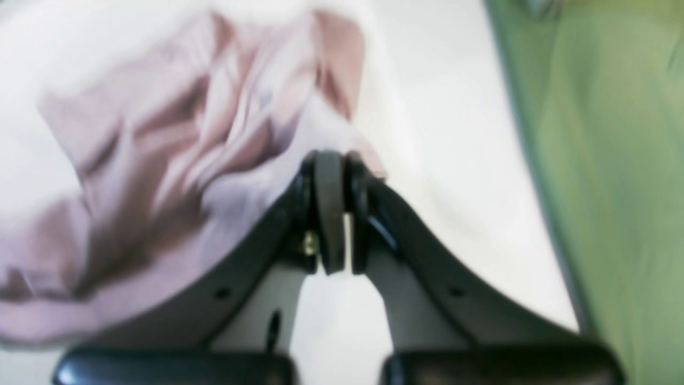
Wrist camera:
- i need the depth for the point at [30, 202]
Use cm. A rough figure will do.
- I'd say 28 centimetres.
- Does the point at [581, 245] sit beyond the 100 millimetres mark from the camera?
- Yes
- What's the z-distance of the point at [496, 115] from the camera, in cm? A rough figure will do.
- I'd estimate 27 centimetres.
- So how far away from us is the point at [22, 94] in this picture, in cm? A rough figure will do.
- Its depth is about 34 centimetres.
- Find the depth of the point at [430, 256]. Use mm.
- Around 68 millimetres.
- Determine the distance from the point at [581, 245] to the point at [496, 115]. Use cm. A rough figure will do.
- 13 centimetres
